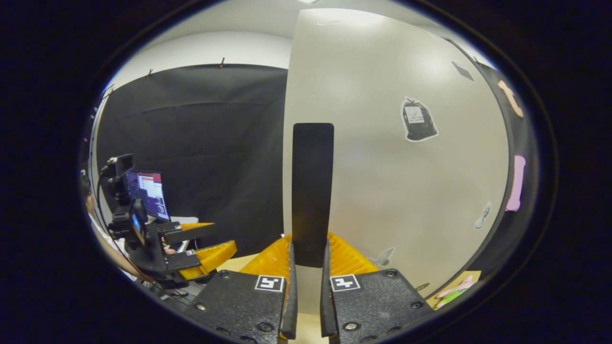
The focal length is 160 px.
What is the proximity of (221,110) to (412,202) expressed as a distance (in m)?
0.884

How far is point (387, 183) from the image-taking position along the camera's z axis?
0.451 feet

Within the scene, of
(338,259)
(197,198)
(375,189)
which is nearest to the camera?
(338,259)

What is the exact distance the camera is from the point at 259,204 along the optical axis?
861 millimetres

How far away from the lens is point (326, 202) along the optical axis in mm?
112

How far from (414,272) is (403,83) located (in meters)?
0.251

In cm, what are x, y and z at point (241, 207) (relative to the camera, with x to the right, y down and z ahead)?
(-37.9, 20.7, 81.1)

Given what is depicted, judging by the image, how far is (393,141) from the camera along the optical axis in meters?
0.132

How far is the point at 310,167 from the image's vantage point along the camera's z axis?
11.0cm

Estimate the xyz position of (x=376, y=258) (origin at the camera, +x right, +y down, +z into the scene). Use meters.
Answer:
(0.080, 0.109, 0.143)

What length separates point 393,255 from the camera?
0.133 meters

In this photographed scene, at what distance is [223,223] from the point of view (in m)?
0.764

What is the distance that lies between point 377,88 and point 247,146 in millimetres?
760

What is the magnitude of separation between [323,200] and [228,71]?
3.233 ft

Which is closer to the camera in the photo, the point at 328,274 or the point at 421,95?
the point at 328,274

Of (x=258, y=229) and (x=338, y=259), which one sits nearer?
(x=338, y=259)

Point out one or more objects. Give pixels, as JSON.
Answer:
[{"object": "monitor", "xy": [150, 194]}]

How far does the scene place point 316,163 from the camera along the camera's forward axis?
0.109 metres
